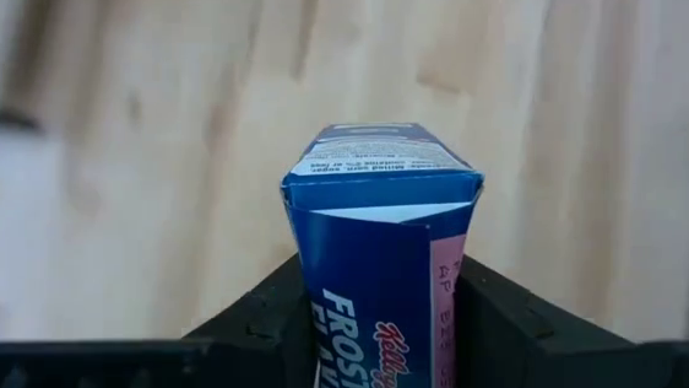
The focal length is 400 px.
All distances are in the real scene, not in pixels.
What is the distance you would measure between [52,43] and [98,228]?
15.4 cm

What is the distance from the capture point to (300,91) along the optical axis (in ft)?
1.011

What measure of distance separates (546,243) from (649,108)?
0.442ft

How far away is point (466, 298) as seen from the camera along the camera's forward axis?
0.262 ft

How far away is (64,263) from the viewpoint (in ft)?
0.983

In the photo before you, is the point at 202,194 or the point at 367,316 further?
the point at 202,194

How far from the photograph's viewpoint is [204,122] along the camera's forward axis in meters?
0.307

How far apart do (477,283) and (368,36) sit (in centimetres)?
27.3

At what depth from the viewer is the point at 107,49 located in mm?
310

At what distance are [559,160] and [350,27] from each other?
193 mm

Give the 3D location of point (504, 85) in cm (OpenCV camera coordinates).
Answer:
(12.5, -8.5, 30.9)

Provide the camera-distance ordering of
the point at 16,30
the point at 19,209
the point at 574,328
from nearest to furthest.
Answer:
the point at 574,328 → the point at 16,30 → the point at 19,209

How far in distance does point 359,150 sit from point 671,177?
330 millimetres

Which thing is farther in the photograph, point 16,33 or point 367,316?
point 16,33

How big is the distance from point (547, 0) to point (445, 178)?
32.2 cm

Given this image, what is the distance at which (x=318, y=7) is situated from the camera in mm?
313

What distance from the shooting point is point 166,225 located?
11.87 inches

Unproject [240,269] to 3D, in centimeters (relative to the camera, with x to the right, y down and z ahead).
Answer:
(-7.8, 5.7, 30.0)

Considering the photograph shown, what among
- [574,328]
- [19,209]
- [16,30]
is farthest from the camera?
[19,209]

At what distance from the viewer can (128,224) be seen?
302 millimetres

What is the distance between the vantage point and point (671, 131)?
0.307 m

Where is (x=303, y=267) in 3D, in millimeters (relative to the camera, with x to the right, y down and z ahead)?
(-8, 14, 76)

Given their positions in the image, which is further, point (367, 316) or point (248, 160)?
point (248, 160)
